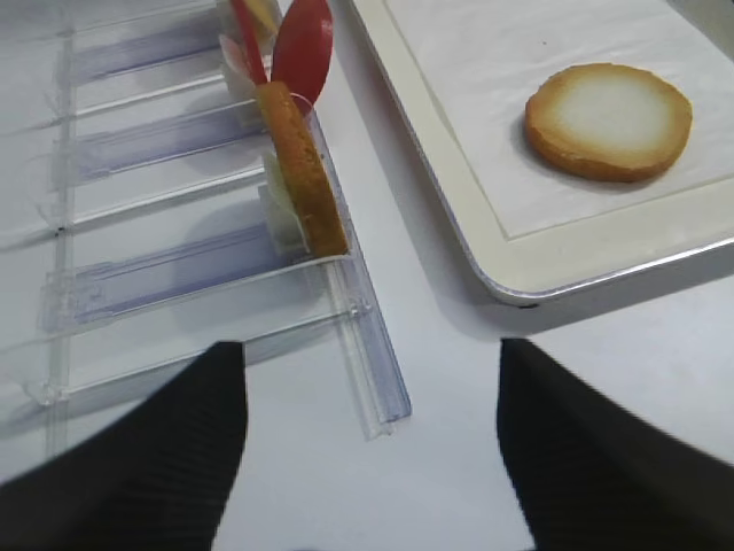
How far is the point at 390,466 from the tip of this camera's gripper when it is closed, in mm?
165

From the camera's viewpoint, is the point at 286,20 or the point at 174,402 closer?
the point at 174,402

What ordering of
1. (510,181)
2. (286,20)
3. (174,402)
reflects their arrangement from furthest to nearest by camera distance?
(286,20), (510,181), (174,402)

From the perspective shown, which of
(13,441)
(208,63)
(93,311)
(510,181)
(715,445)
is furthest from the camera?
(208,63)

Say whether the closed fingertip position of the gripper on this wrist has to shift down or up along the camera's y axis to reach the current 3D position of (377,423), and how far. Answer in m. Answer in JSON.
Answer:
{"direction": "down", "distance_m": 0.058}

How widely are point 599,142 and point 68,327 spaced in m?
0.332

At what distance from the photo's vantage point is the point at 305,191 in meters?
0.257

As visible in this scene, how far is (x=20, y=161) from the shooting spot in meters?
0.404

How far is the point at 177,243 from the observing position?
351 millimetres

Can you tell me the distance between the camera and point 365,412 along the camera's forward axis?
283 millimetres

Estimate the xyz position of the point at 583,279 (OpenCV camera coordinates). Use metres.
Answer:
(0.119, 0.017, 0.312)

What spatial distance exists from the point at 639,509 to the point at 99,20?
0.553m

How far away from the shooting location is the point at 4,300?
33.8 centimetres

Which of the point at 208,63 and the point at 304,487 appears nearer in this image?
the point at 304,487

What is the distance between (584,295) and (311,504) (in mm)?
178

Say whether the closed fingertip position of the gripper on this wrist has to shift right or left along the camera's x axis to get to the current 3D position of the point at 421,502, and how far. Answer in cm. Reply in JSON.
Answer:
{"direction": "right", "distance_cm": 2.3}

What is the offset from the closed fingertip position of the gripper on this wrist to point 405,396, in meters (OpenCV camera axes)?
(0.018, 0.047, 0.165)

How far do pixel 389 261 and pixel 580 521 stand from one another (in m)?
0.255

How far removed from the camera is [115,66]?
17.90 inches

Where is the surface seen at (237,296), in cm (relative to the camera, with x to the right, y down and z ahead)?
(-7.6, 2.7, 32.6)

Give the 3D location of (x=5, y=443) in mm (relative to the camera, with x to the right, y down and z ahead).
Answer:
(-186, 99, 289)

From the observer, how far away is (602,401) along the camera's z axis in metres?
0.090

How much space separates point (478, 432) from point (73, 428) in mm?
205

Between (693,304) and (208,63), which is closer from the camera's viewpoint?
(693,304)

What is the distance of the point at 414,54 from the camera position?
42.9 cm

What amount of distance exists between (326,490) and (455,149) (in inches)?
8.79

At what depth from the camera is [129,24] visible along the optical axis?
0.485m
